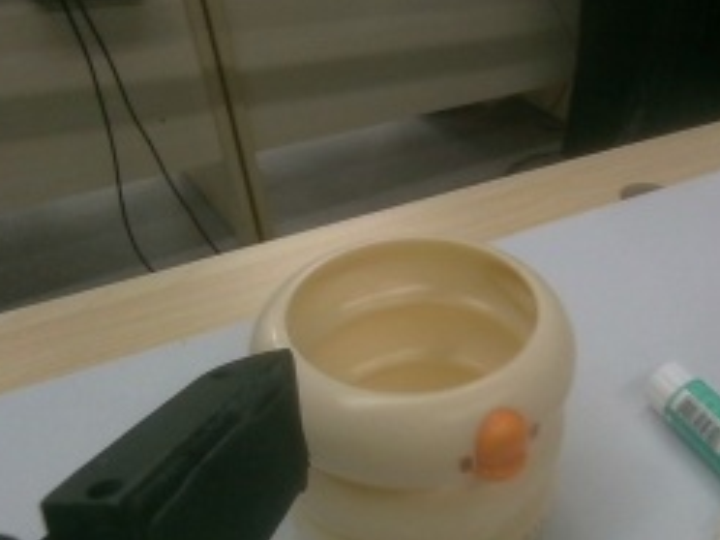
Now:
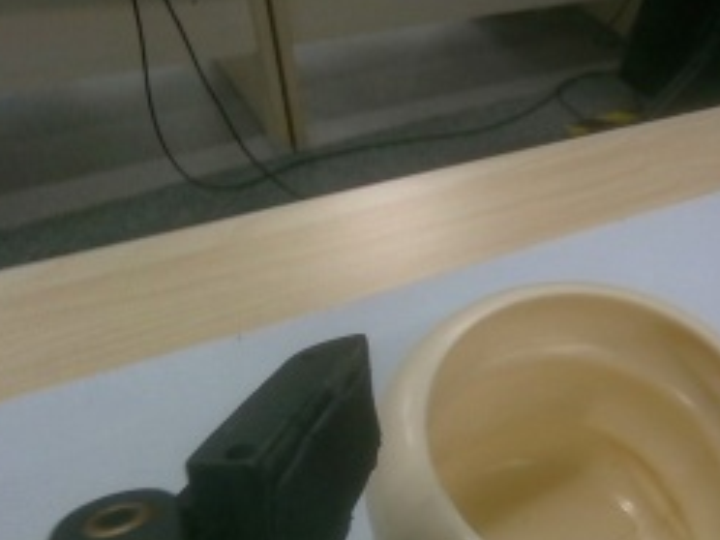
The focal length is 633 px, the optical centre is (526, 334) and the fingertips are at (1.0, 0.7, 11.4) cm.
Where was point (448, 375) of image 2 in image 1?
[307, 309]
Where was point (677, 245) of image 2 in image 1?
[556, 249]
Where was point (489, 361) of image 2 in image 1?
[344, 304]
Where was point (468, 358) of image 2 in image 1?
[324, 302]
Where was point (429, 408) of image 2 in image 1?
[287, 319]
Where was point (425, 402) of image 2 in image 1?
[283, 316]
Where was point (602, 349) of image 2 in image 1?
[434, 286]
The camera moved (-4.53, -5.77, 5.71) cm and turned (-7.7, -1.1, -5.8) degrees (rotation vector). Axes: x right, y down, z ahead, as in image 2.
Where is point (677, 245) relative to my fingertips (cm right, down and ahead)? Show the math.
Match in image 1: (556, 249)
Lens distortion: small
Corrected for the turn = (556, 249) rotated by (7.7, 1.1, 5.8) degrees = (582, 164)
Parallax in x = 582 - 677 = -95 px
Pixels from centre = 582 - 526 = 56 px
Depth = (focal length * move right - pixels from centre * move ahead) / parallax = (633 * (-4.53) - 56 * 5.71) / (-95) = (-2867.49 - 319.76) / (-95) = -3187.25 / (-95) = 33.5 cm
Right of the camera = (x - centre x) * depth / focal length = (677 - 526) * 33.5 / 633 = 8.0 cm
Down from the camera = (y - centre y) * depth / focal length = (245 - 334) * 33.5 / 633 = -4.7 cm
From the fingertips = (right, down, depth) - fingertips = (8.0, -4.7, 33.5) - (1.0, 0.7, 11.4) = (7.0, -5.4, 22.1) cm
Would closing now pinch that exact spot? no
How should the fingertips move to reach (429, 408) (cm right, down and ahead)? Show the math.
Match in image 1: (287, 319)
Lens distortion: small
Corrected for the turn = (287, 319) rotated by (7.7, 1.1, 5.8) degrees = (304, 210)
Parallax in y = 210 - 408 = -198 px
Pixels from centre = 210 - 334 = -124 px
Depth = (focal length * move down - pixels from centre * move ahead) / parallax = (633 * (-5.77) - (-124) * 5.71) / (-198) = (-3652.41 - (-708.04)) / (-198) = -2944.37 / (-198) = 14.9 cm
Right of the camera = (x - centre x) * depth / focal length = (429 - 526) * 14.9 / 633 = -2.3 cm
Down from the camera = (y - centre y) * depth / focal length = (408 - 334) * 14.9 / 633 = 1.7 cm
From the fingertips = (right, down, depth) - fingertips = (-2.3, 1.7, 14.9) - (1.0, 0.7, 11.4) = (-3.3, 1.0, 3.5) cm
Would closing now pinch that exact spot? no
